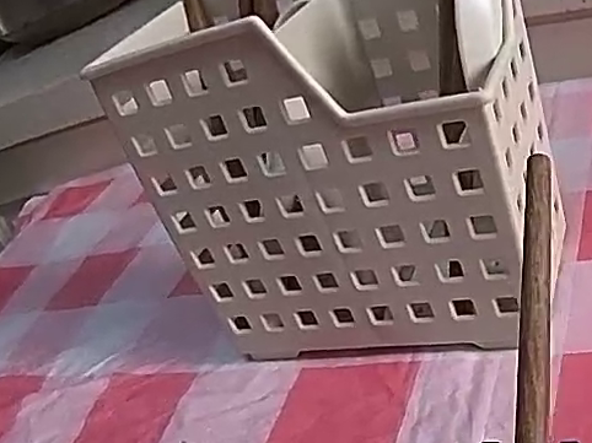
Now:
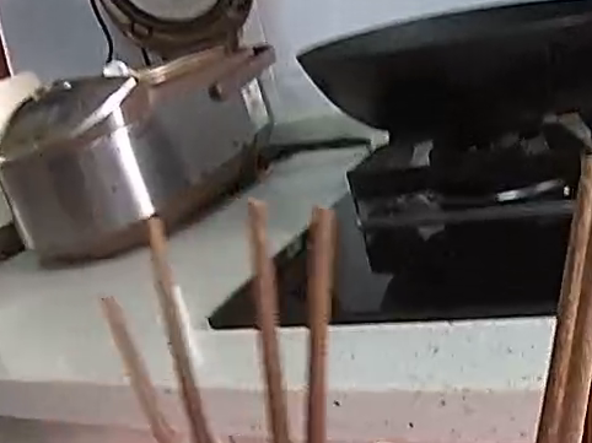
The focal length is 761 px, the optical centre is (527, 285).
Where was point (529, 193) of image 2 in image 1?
out of view
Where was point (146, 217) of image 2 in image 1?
out of view
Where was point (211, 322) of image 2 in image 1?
hidden
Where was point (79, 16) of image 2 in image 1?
out of view
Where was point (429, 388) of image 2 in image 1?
out of view
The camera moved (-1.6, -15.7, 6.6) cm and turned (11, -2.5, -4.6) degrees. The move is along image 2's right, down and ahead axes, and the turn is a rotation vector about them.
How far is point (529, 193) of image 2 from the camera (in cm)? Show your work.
Same point in image 1: out of view, so can't triangulate
Depth ~ 59.7 cm
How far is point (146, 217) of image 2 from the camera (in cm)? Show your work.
Same point in image 1: out of view, so can't triangulate
Depth ~ 70.9 cm
